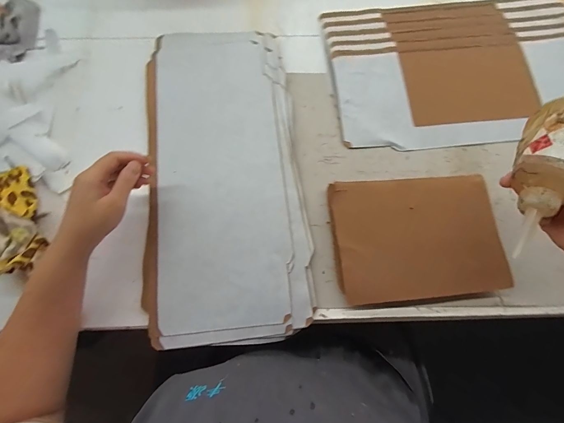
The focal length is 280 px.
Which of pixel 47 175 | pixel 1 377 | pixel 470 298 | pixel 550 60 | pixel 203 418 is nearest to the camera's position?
pixel 203 418

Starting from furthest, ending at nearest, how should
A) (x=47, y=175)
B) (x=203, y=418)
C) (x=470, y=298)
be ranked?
1. (x=47, y=175)
2. (x=470, y=298)
3. (x=203, y=418)

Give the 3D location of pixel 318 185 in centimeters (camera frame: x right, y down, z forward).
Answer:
(5.3, -3.8, 40.9)

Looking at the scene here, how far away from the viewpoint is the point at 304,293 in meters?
0.356

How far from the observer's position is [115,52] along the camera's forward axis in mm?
455

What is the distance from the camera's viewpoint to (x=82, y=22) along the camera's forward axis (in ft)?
1.549

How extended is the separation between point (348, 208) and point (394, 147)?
0.131 meters

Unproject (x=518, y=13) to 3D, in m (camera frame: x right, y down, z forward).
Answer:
(0.401, -0.334, 0.481)

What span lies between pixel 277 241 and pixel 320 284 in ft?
0.260

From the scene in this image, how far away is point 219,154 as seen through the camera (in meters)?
0.408

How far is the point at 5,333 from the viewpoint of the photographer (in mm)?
289

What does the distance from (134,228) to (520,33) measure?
2.226 feet

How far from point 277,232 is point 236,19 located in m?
0.361

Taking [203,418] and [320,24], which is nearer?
[203,418]

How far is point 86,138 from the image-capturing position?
0.422 m

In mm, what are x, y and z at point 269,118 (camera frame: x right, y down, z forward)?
(-19, -138, 421)

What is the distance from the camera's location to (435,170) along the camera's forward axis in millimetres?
415

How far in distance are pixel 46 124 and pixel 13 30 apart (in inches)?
6.91

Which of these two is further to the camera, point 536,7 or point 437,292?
point 536,7

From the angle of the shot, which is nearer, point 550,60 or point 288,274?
point 288,274

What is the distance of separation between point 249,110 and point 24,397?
0.425 metres

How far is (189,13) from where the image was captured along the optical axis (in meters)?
0.476

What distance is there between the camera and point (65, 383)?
12.81 inches
